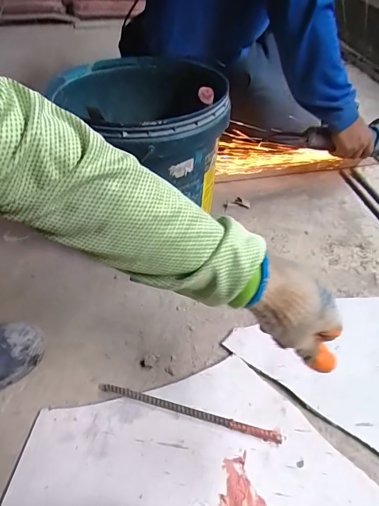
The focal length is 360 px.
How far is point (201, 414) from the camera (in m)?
0.54
